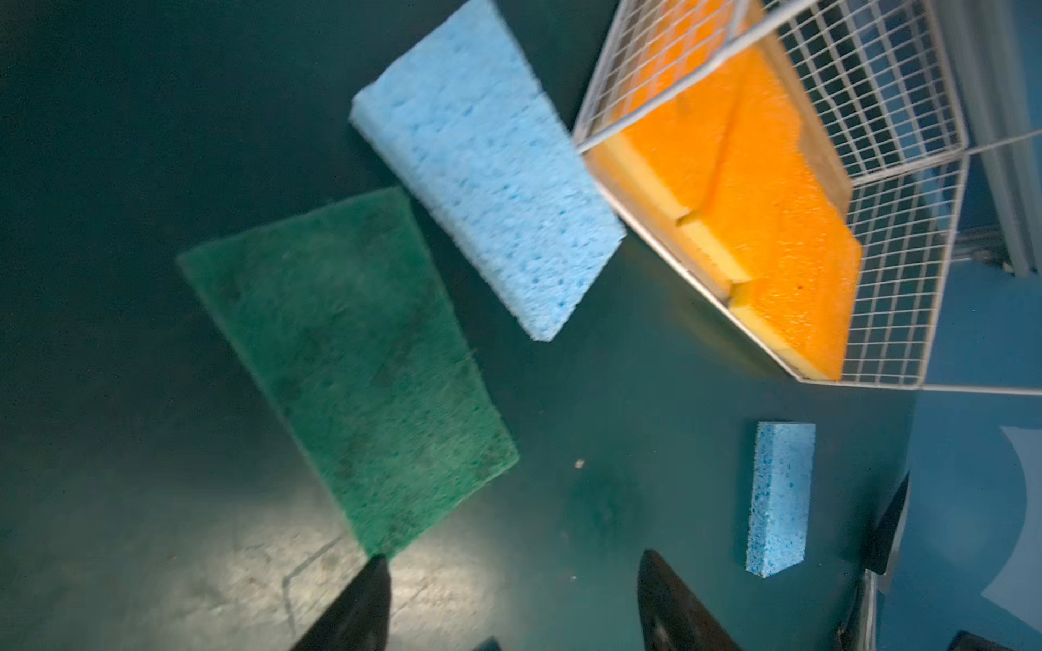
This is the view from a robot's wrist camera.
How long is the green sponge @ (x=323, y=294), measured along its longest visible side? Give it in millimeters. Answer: 128 millimeters.
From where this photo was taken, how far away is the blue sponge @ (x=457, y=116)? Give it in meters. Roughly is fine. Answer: 0.15 meters.
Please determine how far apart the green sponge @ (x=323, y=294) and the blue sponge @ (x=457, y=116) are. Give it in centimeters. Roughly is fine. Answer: 8 centimeters.
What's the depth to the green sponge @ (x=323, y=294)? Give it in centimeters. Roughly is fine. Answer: 14 centimeters.
